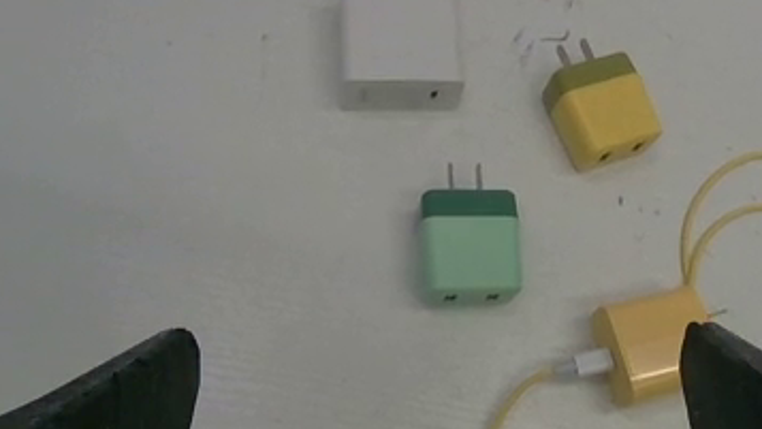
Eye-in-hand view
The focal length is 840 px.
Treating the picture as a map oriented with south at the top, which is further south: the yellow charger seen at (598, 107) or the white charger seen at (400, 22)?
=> the white charger
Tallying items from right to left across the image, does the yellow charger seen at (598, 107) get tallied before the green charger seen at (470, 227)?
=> yes
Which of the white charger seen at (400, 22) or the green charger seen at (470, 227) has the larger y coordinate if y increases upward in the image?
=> the white charger
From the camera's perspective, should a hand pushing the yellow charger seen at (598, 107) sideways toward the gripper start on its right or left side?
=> right
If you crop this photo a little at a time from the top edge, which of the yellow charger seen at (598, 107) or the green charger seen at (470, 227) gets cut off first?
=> the yellow charger
